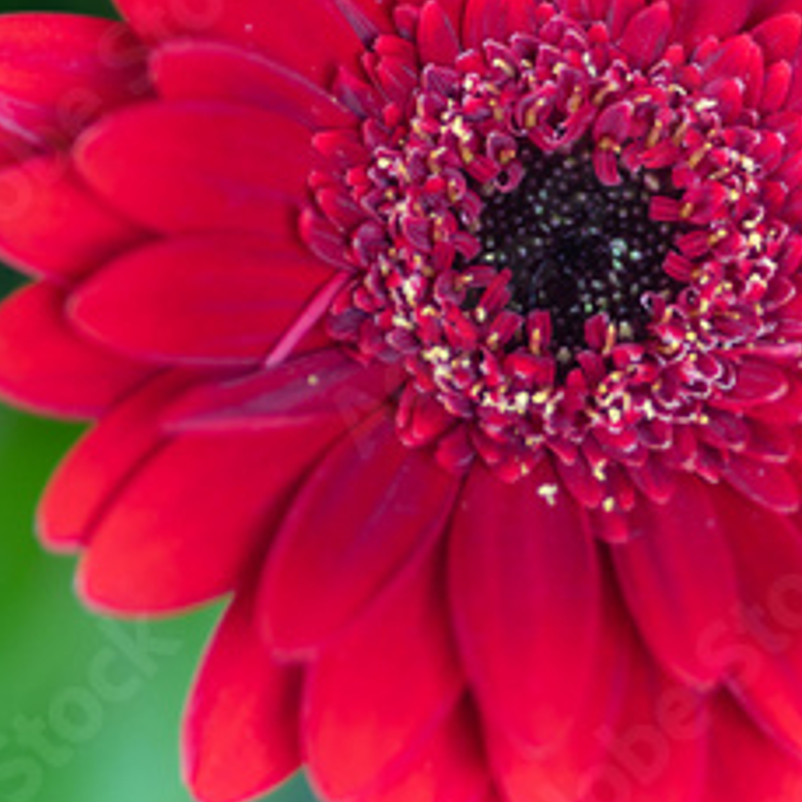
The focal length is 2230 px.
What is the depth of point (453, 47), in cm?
16.7
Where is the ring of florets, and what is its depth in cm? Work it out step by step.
Location: (576, 225)
Opposite edges: (379, 43), (772, 401)
Size in pixels = √((772 - 379)² + (401 - 43)²) = 532 px
Real size ≈ 4.1 cm
Depth = focal length × real size / size in pixels = 2230 × 4.1 / 532 = 17.2 cm
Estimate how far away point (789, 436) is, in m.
0.17
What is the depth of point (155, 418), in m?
0.14
